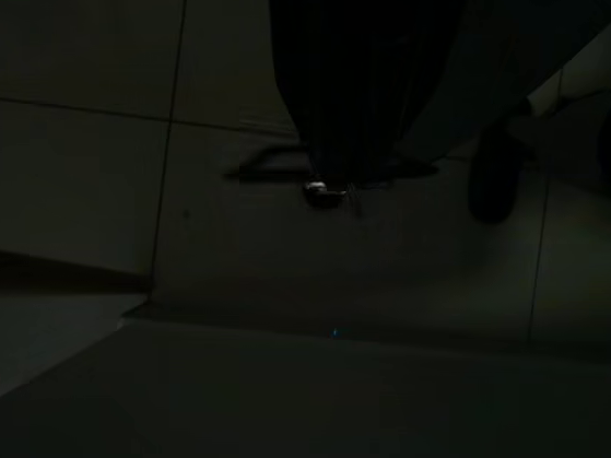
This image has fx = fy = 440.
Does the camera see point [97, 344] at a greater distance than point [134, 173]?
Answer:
no
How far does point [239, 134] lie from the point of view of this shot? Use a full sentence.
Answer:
The estimated depth of point [239, 134] from the camera is 63 cm.
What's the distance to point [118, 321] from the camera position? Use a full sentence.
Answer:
Measured from the camera, point [118, 321] is 55 cm away.
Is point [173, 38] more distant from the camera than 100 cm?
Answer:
no
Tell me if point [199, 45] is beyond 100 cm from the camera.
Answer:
no
